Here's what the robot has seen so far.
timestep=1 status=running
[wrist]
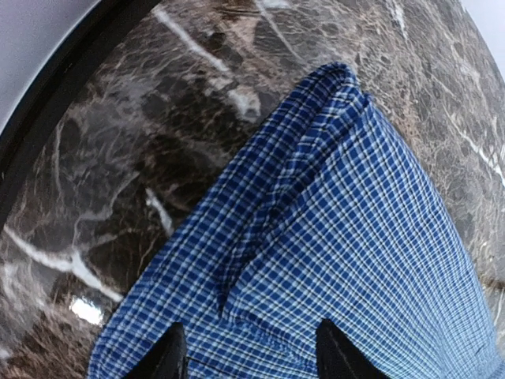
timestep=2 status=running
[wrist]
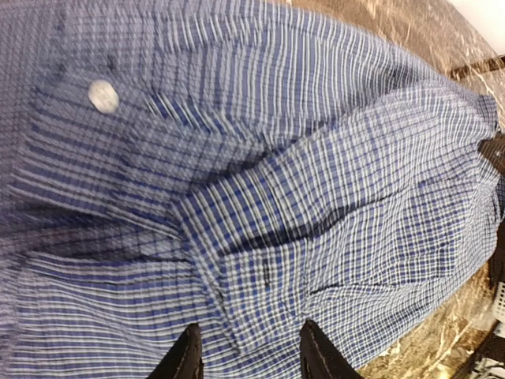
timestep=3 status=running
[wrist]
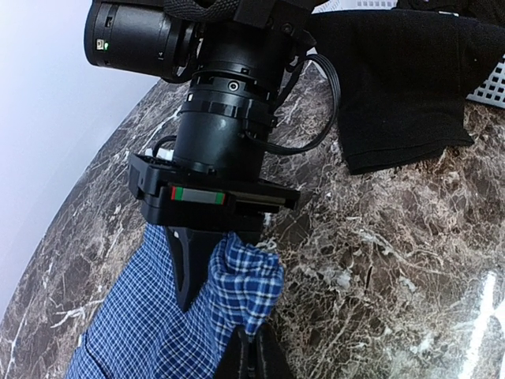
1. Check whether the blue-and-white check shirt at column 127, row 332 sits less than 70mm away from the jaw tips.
no
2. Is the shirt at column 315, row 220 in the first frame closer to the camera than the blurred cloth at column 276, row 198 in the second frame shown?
yes
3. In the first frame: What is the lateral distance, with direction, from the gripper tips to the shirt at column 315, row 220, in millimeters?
26mm right
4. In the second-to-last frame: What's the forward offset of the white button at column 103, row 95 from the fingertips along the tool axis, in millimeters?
71mm
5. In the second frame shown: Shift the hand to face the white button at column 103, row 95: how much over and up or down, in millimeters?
78mm left, 82mm up
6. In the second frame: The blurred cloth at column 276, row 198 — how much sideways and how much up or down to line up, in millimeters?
14mm right, 22mm up
